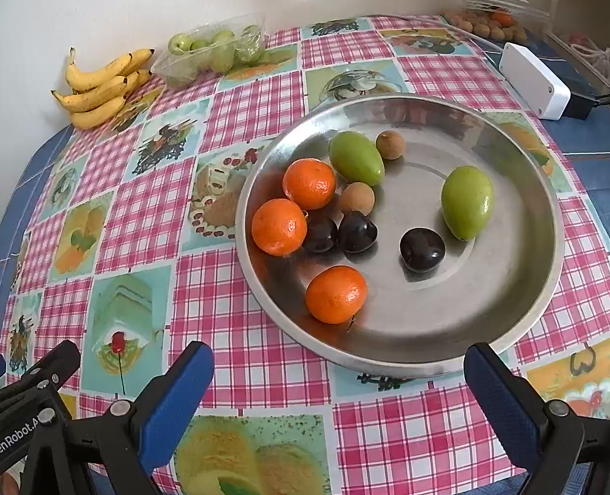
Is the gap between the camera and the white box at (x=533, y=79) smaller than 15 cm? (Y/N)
N
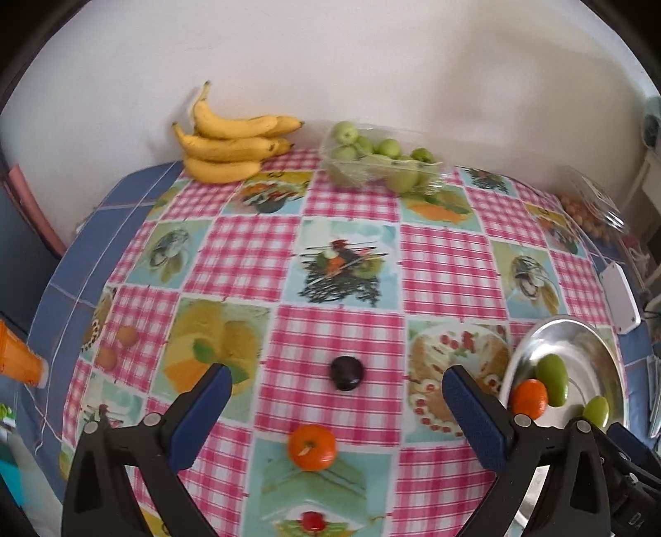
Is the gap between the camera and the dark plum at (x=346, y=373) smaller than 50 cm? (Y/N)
Y
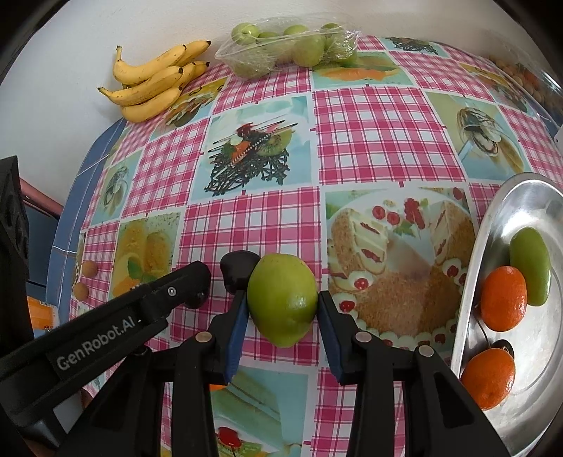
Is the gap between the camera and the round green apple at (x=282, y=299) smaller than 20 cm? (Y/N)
Y
